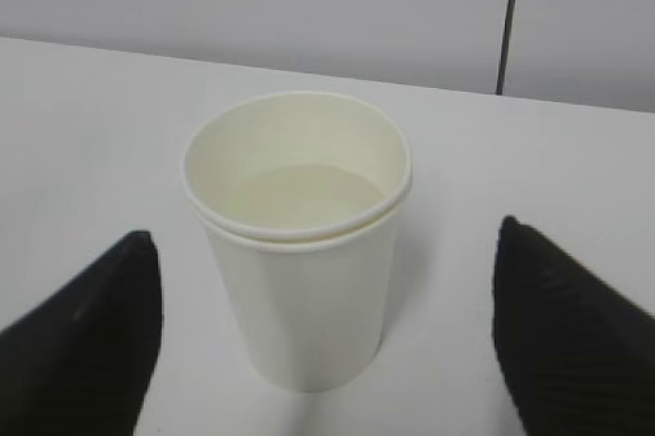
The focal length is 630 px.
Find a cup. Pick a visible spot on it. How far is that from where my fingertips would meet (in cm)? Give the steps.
Where the fingertips would meet: pixel (326, 266), depth ≈ 12.1 cm
Cup: pixel (297, 176), depth ≈ 24.5 cm
Forward = object depth − fingertip depth = 24.5 − 12.1 = 12.4 cm
Right of the fingertips ≈ -1.3 cm
Down from the fingertips ≈ -0.9 cm
Straight-line distance = √(forward² + right² + down²) = √(12.4² + (-1.3)² + (-0.9)²) = 12.5 cm
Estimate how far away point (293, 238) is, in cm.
17.4
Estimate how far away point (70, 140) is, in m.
0.367
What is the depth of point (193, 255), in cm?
28.8
